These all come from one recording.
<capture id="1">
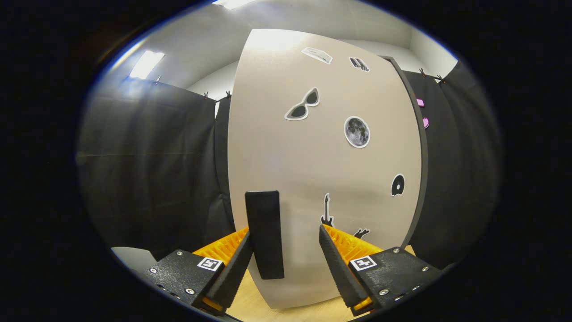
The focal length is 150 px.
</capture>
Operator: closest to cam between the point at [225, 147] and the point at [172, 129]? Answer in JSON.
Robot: {"value": "point at [172, 129]"}
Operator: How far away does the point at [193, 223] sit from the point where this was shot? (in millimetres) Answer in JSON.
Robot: {"value_mm": 775}
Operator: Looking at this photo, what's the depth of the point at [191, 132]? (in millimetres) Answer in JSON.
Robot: {"value_mm": 882}
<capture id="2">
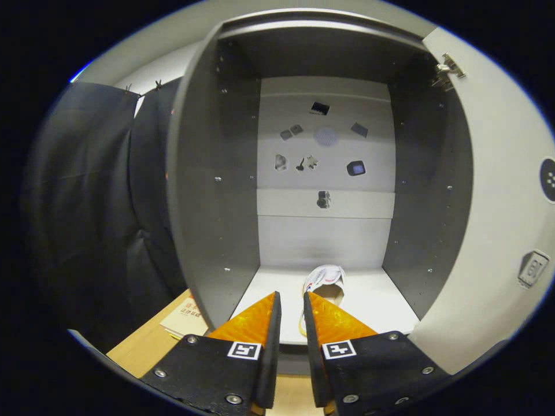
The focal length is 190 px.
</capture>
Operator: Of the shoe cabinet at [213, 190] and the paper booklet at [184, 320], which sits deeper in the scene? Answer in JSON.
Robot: {"value": "paper booklet"}
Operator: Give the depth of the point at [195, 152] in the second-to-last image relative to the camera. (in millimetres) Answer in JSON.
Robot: {"value_mm": 911}
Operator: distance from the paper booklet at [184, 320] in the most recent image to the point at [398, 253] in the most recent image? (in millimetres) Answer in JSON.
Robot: {"value_mm": 633}
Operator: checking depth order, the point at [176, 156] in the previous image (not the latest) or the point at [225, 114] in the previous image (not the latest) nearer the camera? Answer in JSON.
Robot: {"value": "point at [176, 156] in the previous image (not the latest)"}
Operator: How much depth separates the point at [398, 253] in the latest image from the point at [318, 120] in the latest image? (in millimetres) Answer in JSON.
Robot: {"value_mm": 57}
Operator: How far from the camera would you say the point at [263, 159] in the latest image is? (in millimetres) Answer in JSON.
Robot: {"value_mm": 455}
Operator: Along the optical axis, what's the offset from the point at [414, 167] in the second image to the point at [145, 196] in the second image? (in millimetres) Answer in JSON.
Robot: {"value_mm": 470}
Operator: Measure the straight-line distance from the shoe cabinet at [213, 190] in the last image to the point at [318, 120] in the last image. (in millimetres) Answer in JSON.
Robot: {"value_mm": 338}
